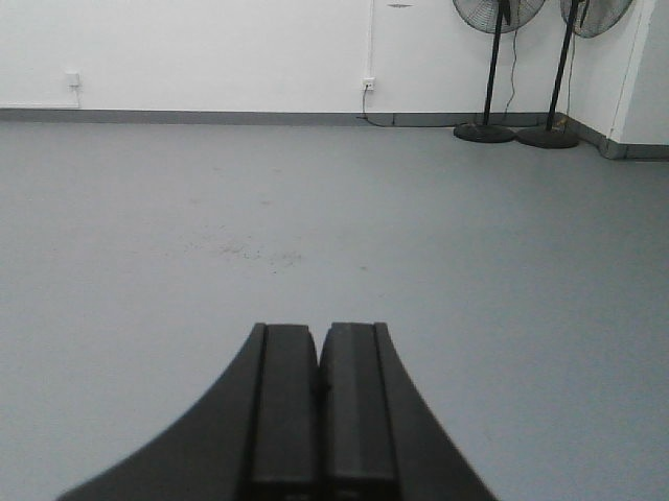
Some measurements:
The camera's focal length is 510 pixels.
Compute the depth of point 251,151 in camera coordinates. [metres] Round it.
Roughly 3.18 metres
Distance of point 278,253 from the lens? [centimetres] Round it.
Roughly 203 centimetres
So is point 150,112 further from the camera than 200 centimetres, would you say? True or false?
True
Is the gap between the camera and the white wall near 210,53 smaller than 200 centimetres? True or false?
False
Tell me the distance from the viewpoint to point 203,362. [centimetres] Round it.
Roughly 146 centimetres
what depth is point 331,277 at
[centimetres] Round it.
Roughly 187 centimetres
